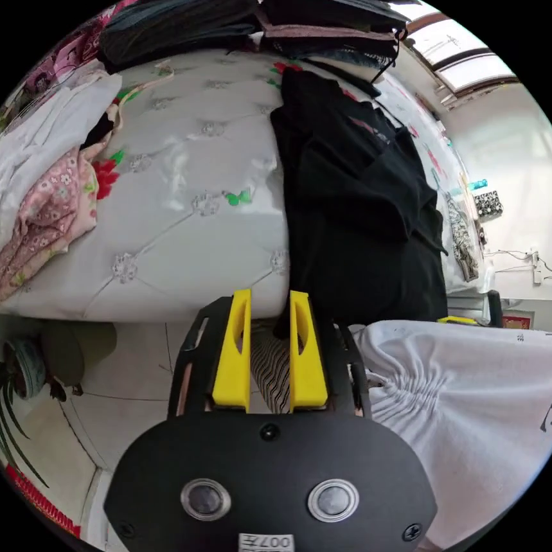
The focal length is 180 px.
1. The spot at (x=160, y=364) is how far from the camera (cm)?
About 78.6 centimeters.
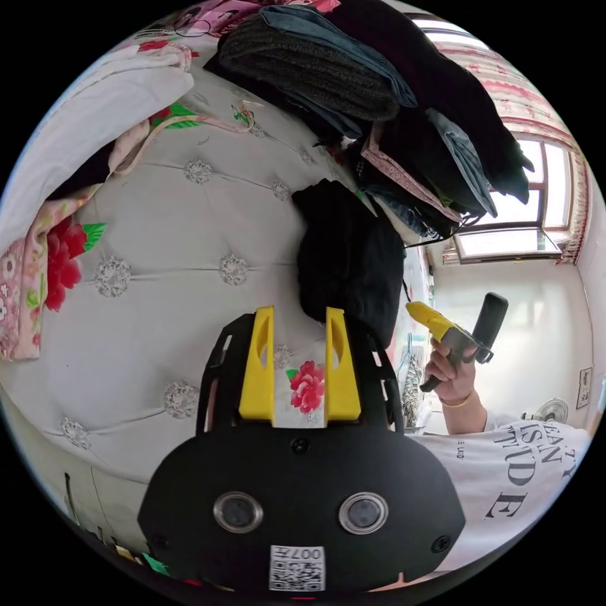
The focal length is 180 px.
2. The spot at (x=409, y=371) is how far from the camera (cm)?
About 75.9 centimeters.
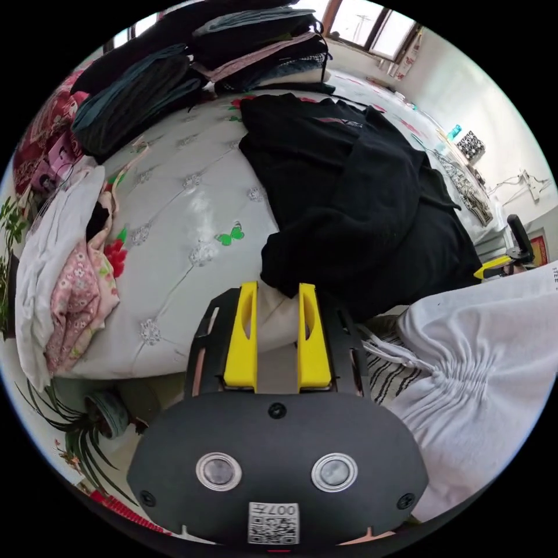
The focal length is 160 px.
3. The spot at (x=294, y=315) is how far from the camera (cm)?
About 18.8 centimeters.
